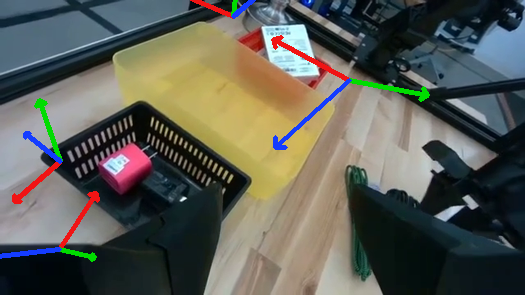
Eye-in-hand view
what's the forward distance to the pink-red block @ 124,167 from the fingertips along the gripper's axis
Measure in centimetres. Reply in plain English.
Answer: The along-axis distance from the fingertips to the pink-red block @ 124,167 works out to 14 cm.
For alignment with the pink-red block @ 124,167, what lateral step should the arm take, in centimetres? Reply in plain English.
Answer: For the fingers to line up with the pink-red block @ 124,167, the hand should shift 15 cm to the left.
